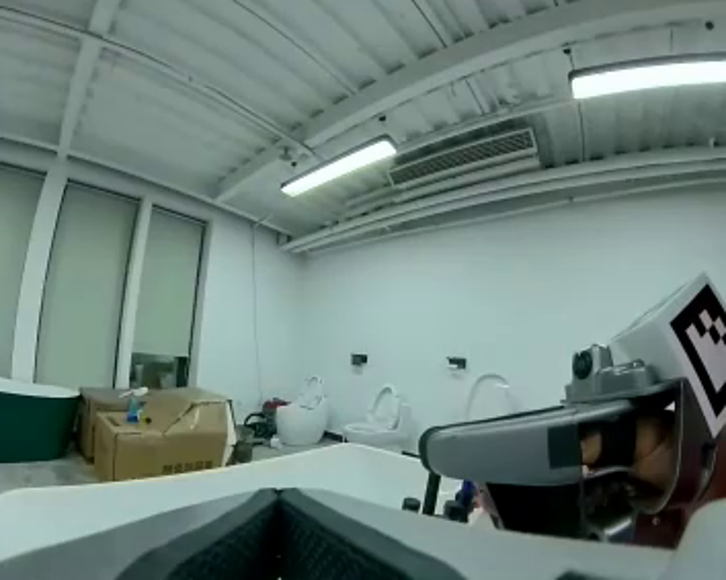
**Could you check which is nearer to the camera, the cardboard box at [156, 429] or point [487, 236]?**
The cardboard box at [156, 429].

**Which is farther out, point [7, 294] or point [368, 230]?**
Point [368, 230].

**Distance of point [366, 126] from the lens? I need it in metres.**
About 2.68 m.

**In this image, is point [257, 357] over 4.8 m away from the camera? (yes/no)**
No.

